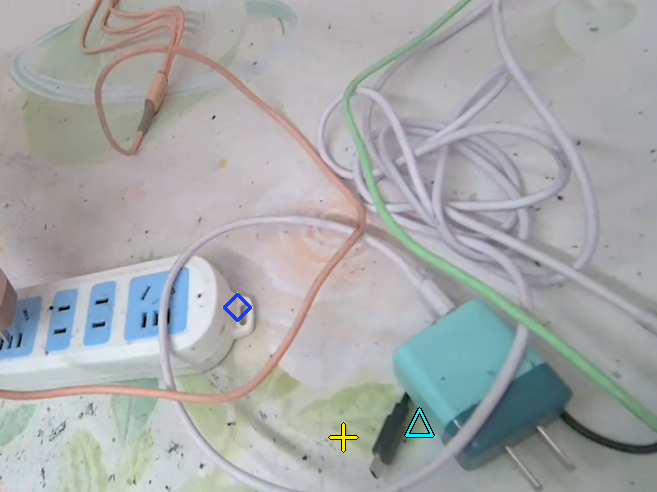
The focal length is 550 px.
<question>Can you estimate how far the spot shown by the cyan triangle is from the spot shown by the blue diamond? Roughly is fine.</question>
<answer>approx 4 inches</answer>
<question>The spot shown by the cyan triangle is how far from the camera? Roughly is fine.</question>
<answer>9 inches, roughly.</answer>
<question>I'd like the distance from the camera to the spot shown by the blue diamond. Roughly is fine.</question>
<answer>The spot shown by the blue diamond sits about 11 inches away.</answer>
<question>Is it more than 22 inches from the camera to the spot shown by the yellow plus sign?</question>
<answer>no</answer>
